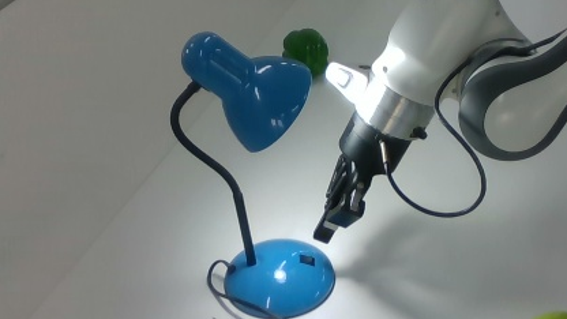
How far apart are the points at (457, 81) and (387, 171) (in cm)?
12.8
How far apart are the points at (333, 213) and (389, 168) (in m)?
0.083
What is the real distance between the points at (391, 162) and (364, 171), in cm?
3.2
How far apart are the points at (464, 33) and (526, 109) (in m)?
0.112
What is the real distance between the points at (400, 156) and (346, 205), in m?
0.082
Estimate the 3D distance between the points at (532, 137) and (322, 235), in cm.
30.7
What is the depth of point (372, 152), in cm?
92.0
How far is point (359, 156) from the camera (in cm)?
92.6
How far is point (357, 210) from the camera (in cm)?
93.3
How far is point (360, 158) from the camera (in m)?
0.926
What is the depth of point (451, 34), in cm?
84.3
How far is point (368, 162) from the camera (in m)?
0.926
